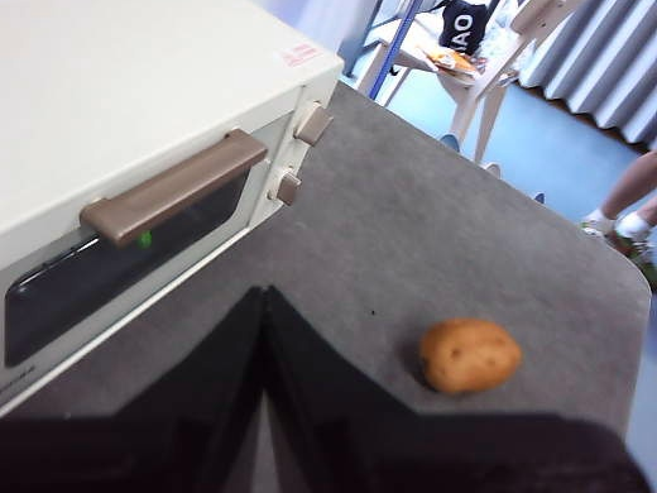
Lateral offset direction of the oven relative to the TCP: left or right? left
Looking at the gripper, is the brown potato off to its left or its right? right
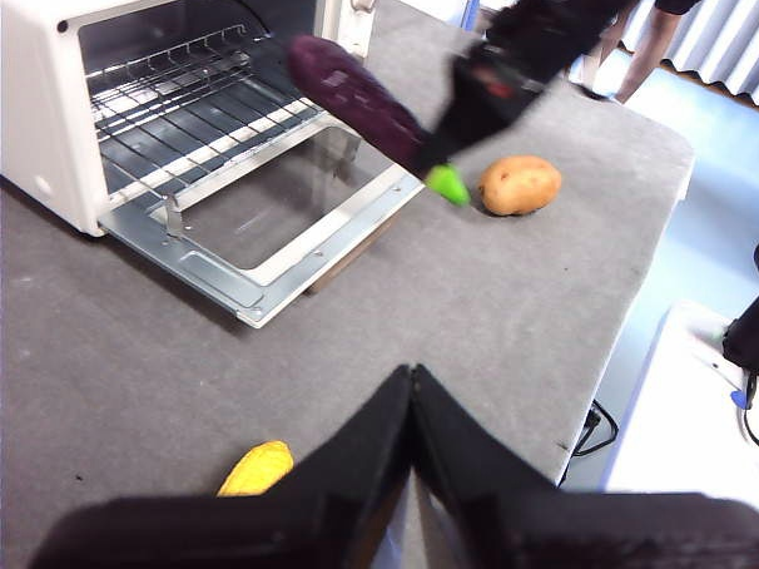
Lateral offset direction of the eggplant relative to the TCP: left or right? left
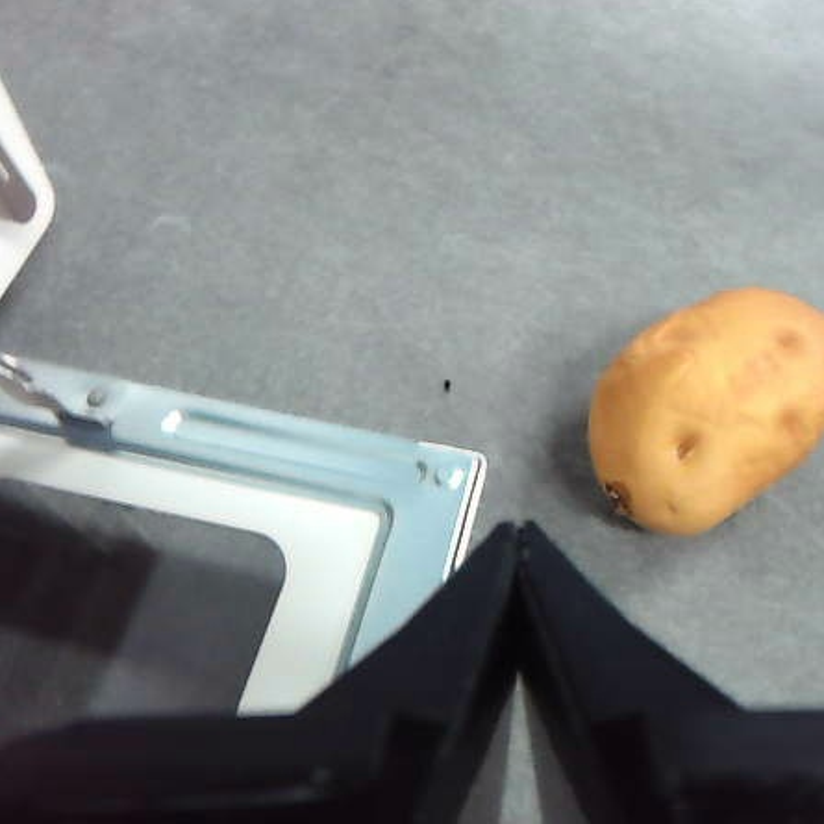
Lateral offset direction of the potato relative to the TCP: left or right? right
